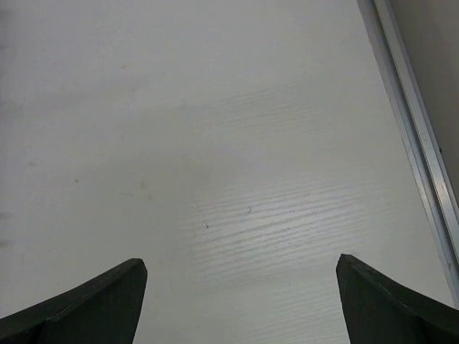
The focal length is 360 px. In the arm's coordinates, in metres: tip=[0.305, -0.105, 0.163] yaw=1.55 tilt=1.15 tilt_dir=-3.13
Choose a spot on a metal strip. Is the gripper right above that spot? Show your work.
Metal strip: pixel (432, 182)
Where the gripper would land: (259, 291)
Error right in the picture ≈ 0.153 m
Error up in the picture ≈ 0.092 m
Picture right, in the arm's axes = (cos(yaw), sin(yaw)) = (cos(1.55), sin(1.55)) = (0.021, 1.000)
Picture up, in the arm's axes = (-sin(yaw), cos(yaw)) = (-1.000, 0.021)
Move = error right * picture right + error up * picture up = 0.153 * (0.021, 1.000) + 0.092 * (-1.000, 0.021) = (-0.089, 0.155) m
Target = tip + move = (0.305, -0.105) + (-0.089, 0.155) = (0.216, 0.050) m
Length of the move = sqrt((-0.089)^2 + 0.155^2) = 0.179 m
Lined up (within 0.02 m)? 0.179 >= 0.02, so no
